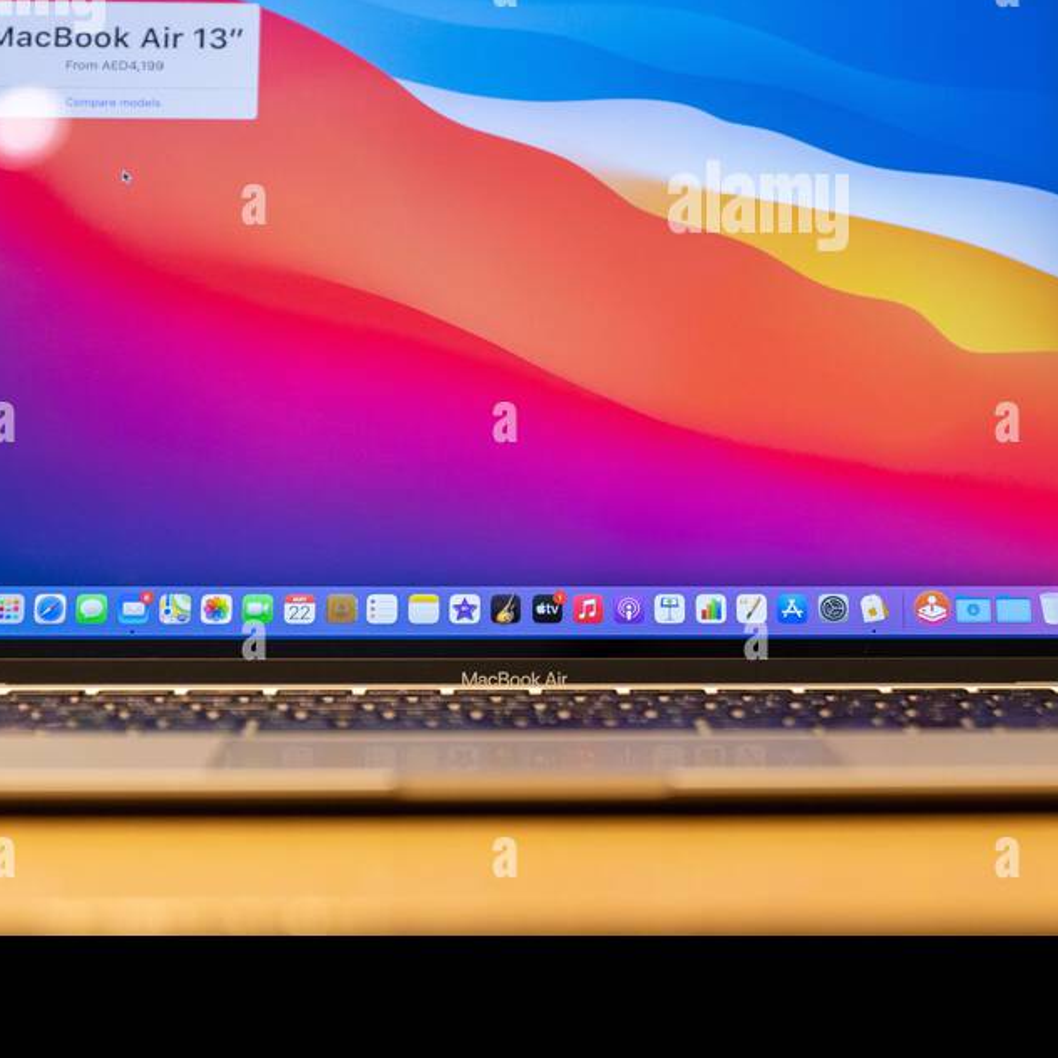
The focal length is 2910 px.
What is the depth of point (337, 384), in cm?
69.6
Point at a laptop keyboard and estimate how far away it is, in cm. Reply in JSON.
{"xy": [509, 713], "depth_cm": 64.0}
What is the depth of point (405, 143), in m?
0.716
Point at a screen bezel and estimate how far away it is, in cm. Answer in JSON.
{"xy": [506, 652], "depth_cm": 68.0}
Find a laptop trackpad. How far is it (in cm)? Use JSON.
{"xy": [519, 752], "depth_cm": 60.5}
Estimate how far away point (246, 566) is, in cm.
68.2
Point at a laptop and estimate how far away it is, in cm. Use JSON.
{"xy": [509, 369], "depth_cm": 70.2}
